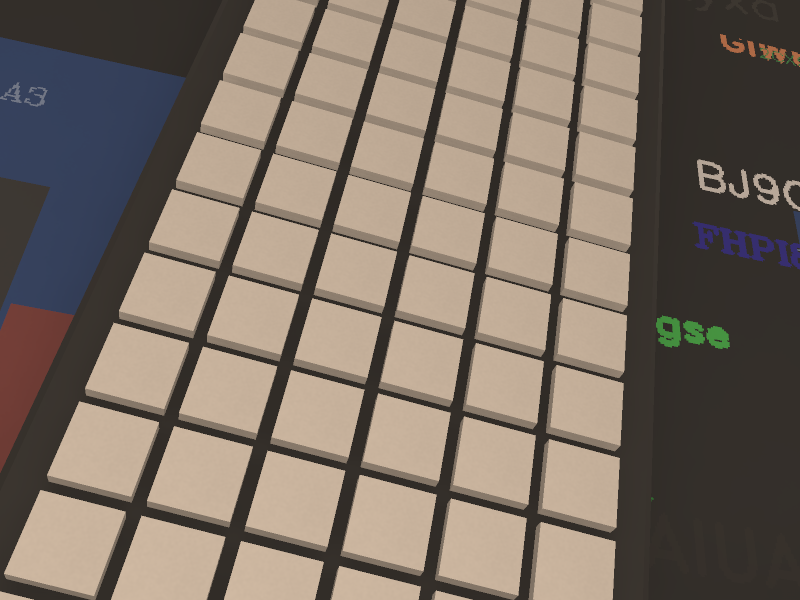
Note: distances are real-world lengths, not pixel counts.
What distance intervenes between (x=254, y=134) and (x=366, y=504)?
0.098m

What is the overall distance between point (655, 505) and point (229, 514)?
0.100 m

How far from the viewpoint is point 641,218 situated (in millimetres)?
247

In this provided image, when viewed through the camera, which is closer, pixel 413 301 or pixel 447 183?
pixel 413 301

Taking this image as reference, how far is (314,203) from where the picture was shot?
8.79 inches

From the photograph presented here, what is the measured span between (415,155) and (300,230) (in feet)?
0.130

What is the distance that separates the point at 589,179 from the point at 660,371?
53 mm

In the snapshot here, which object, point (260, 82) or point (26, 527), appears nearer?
point (26, 527)

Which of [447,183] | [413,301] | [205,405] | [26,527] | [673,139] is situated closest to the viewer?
[26,527]

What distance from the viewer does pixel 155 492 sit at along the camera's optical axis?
17.7cm

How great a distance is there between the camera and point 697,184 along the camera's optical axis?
27.9 cm

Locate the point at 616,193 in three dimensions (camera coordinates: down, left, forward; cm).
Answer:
(-2.8, -5.8, 25.0)

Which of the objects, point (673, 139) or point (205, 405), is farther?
point (673, 139)

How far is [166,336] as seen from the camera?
19.9 centimetres

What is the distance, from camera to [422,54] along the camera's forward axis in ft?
0.853

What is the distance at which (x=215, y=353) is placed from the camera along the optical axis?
0.643ft

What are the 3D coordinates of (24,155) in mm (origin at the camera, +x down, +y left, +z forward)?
(-36, 94, 235)

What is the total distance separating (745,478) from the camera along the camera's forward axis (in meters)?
0.226

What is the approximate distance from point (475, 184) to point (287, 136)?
0.159 ft

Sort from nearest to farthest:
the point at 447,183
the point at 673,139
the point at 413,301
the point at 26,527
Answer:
the point at 26,527 < the point at 413,301 < the point at 447,183 < the point at 673,139

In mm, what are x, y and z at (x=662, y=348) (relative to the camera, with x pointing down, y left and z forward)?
(13, -68, 243)

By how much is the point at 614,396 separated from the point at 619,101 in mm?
97

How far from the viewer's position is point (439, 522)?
0.620 feet
